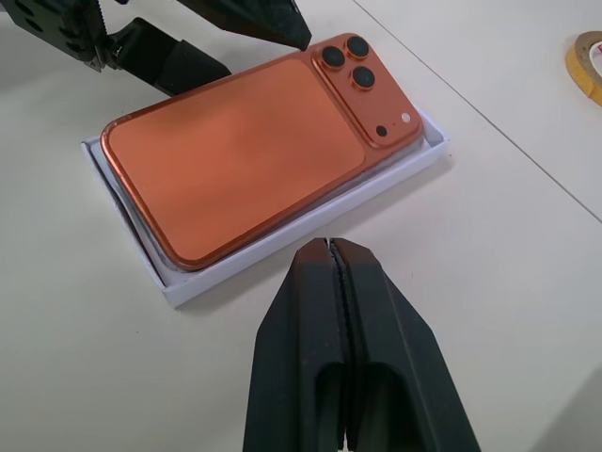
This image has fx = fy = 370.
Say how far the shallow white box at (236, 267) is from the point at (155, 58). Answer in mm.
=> about 113 mm
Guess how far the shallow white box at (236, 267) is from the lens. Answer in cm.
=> about 17.2 cm
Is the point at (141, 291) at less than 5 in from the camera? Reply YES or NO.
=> NO
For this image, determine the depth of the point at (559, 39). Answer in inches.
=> about 12.9 in
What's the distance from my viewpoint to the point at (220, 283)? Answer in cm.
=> about 17.3 cm
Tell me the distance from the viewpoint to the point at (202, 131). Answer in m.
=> about 0.171 m
